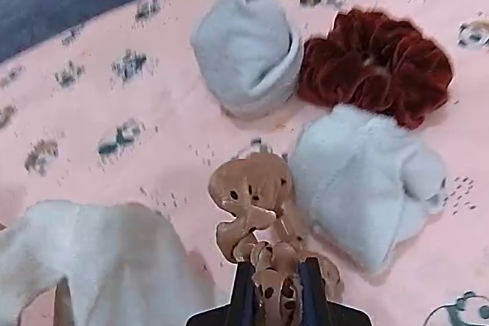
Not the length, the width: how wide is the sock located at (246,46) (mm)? 50
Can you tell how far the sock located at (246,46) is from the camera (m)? 0.199
